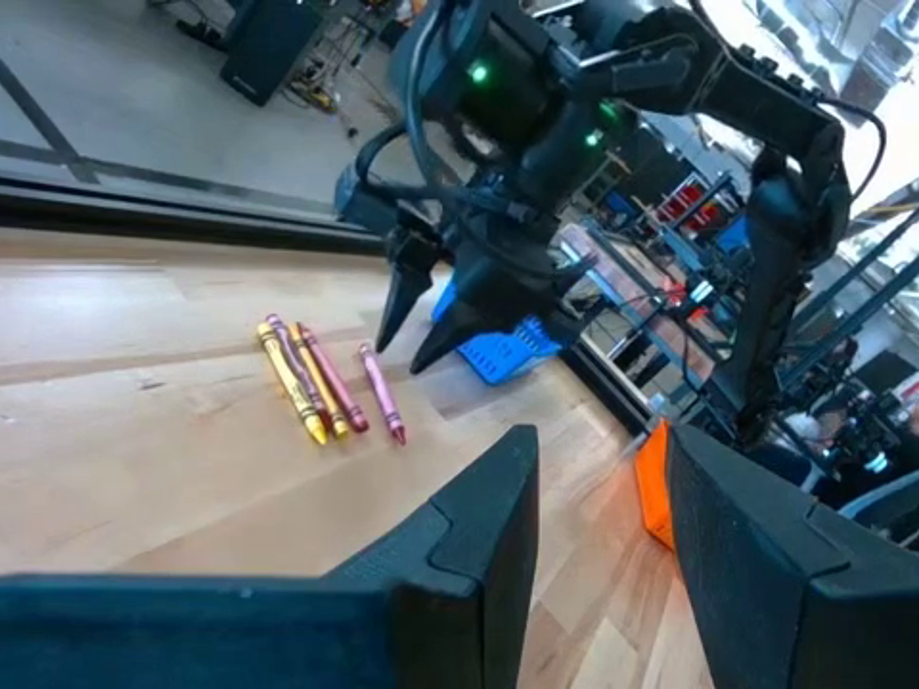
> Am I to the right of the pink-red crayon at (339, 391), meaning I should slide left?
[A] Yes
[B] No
[A] Yes
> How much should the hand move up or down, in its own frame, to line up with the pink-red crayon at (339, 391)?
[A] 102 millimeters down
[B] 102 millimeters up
[A] 102 millimeters down
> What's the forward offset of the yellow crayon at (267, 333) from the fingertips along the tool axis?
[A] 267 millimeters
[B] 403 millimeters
[A] 267 millimeters
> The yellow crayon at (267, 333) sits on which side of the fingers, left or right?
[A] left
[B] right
[A] left
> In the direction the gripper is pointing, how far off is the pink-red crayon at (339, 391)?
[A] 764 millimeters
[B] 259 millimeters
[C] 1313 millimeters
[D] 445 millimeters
[B] 259 millimeters
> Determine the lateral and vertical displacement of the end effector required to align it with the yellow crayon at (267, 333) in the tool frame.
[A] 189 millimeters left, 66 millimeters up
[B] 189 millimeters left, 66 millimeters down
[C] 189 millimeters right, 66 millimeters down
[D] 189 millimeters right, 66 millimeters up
[B] 189 millimeters left, 66 millimeters down
